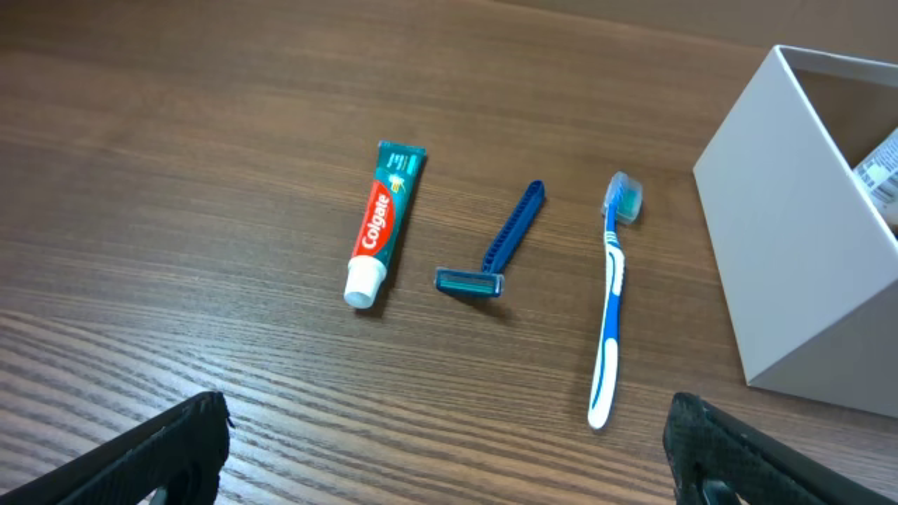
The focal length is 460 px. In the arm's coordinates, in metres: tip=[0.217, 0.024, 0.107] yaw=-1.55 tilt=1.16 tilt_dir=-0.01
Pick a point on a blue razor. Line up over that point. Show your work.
Blue razor: pixel (481, 285)
Going straight down, the gripper lands: below the picture
Gap right in the picture ≈ 0.027 m
Gap up in the picture ≈ 0.115 m
Picture right, in the arm's axes = (cos(yaw), sin(yaw)) = (cos(-1.55), sin(-1.55)) = (0.021, -1.000)
Picture up, in the arm's axes = (-sin(yaw), cos(yaw)) = (1.000, 0.021)
Move = gap right · picture right + gap up · picture up = 0.027 · (0.021, -1.000) + 0.115 · (1.000, 0.021) = (0.116, -0.025) m
New position = tip + move = (0.217, 0.024) + (0.116, -0.025) = (0.333, -0.001) m
Distance to move = √(0.116² + (-0.025)²) = 0.119 m
Lined up before the move (within 0.02 m)? 0.119 ≥ 0.02, so no
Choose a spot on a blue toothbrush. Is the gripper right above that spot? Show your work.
Blue toothbrush: pixel (622, 205)
Going straight down, the gripper lands: below the picture
Gap right in the picture ≈ 0.127 m
Gap up in the picture ≈ 0.191 m
Picture right, in the arm's axes = (cos(yaw), sin(yaw)) = (cos(-1.55), sin(-1.55)) = (0.021, -1.000)
Picture up, in the arm's axes = (-sin(yaw), cos(yaw)) = (1.000, 0.021)
Move = gap right · picture right + gap up · picture up = 0.127 · (0.021, -1.000) + 0.191 · (1.000, 0.021) = (0.194, -0.123) m
New position = tip + move = (0.217, 0.024) + (0.194, -0.123) = (0.411, -0.099) m
Distance to move = √(0.194² + (-0.123)²) = 0.230 m
Lined up (within 0.02 m)? 0.230 ≥ 0.02, so no
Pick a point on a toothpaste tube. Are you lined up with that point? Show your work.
Toothpaste tube: pixel (400, 159)
Going straight down, the gripper lands: below the picture
Gap right in the picture ≈ -0.026 m
Gap up in the picture ≈ 0.220 m
Picture right, in the arm's axes = (cos(yaw), sin(yaw)) = (cos(-1.55), sin(-1.55)) = (0.021, -1.000)
Picture up, in the arm's axes = (-sin(yaw), cos(yaw)) = (1.000, 0.021)
Move = gap right · picture right + gap up · picture up = -0.026 · (0.021, -1.000) + 0.220 · (1.000, 0.021) = (0.219, 0.031) m
New position = tip + move = (0.217, 0.024) + (0.219, 0.031) = (0.436, 0.055) m
Distance to move = √(0.219² + 0.031²) = 0.221 m
Lined up (within 0.02 m)? 0.221 ≥ 0.02, so no
